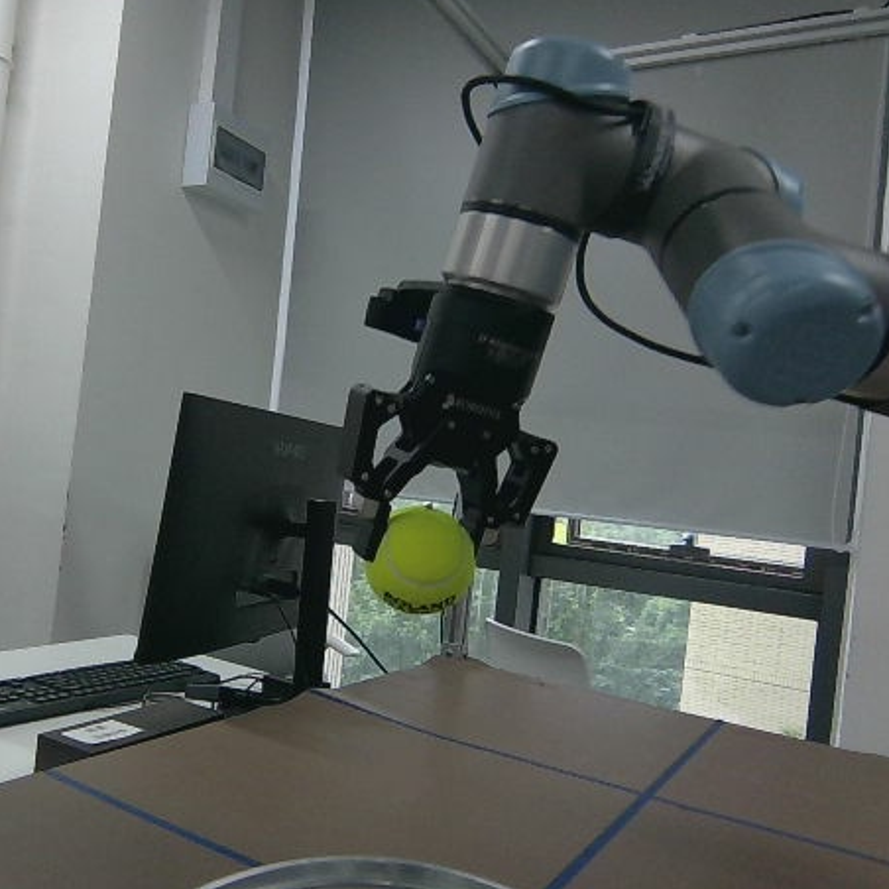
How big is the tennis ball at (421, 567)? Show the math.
Real size ≈ 6.5 cm
Edges: (400, 610), (448, 515)
Size in pixels = √((448 − 400)² + (610 − 515)²) = 106 px
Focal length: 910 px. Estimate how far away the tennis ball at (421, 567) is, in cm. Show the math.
Distance = focal length × real size / size in pixels = 910 × 6.5 / 106 = 55.8 cm
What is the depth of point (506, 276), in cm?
52.7
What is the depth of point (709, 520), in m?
2.411
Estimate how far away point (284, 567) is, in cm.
130.6
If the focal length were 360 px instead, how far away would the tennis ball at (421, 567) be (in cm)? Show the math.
Distance = focal length × real size / size in pixels = 360 × 6.5 / 106 = 22.1 cm
